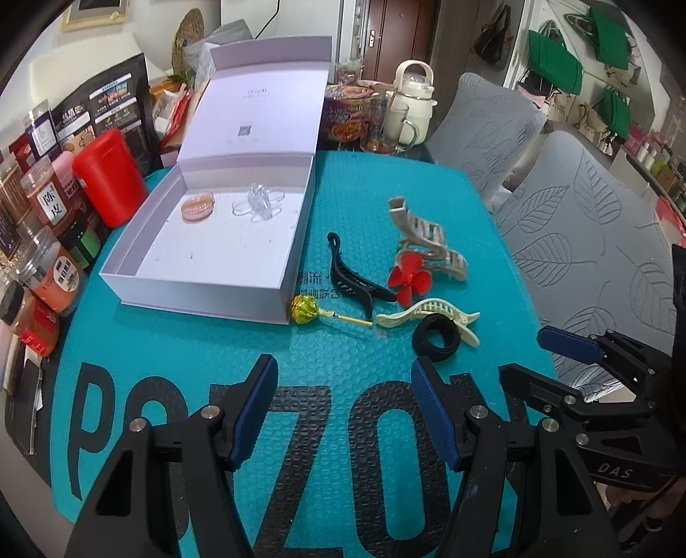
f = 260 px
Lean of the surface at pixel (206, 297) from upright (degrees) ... 5
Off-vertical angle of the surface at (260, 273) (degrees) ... 89
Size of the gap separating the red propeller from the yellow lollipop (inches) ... 2
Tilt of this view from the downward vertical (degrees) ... 36
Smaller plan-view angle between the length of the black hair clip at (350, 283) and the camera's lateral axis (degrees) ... 52
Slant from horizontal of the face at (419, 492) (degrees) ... 0
